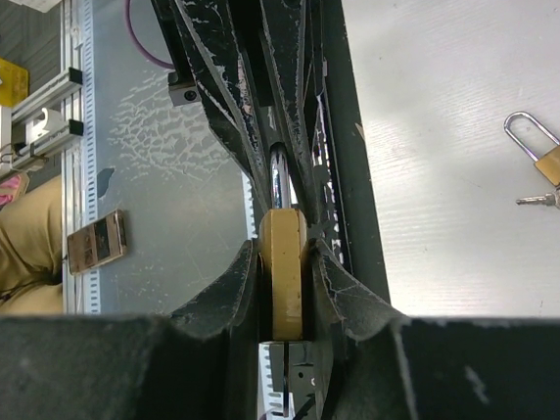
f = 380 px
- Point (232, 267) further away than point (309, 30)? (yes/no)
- no
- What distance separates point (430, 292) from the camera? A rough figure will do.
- Around 37 cm.
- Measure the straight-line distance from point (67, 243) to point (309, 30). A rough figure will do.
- Estimated: 72 cm.
